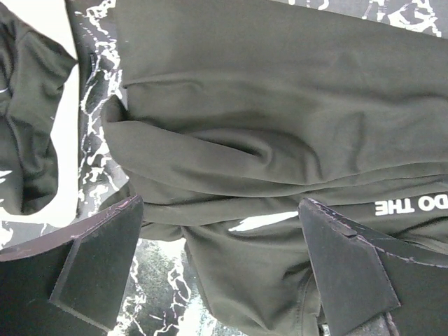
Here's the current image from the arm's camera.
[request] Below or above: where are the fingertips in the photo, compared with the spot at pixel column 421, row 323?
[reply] above
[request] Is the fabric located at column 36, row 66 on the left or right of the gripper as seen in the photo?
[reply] left
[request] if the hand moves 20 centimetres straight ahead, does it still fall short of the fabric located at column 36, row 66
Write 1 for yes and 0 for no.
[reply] 0
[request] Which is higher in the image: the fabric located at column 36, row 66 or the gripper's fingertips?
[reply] the fabric located at column 36, row 66
